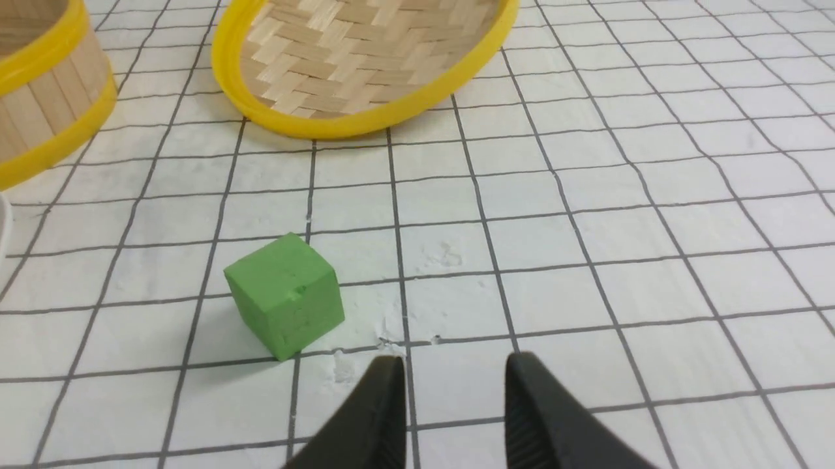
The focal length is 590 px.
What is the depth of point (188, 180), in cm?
35.2
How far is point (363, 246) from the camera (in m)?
0.310
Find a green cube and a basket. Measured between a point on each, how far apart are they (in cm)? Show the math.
Green cube: pixel (282, 279), depth ≈ 24.6 cm
Basket: pixel (334, 67), depth ≈ 40.7 cm
Offset in the image plane ≈ 13.7 cm
Depth offset = 40.7 − 24.6 = 16.1 cm
Total distance = √(offset in the image plane² + depth offset²) = √(13.7² + 16.1²) = 21.1 cm
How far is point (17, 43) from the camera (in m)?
0.433
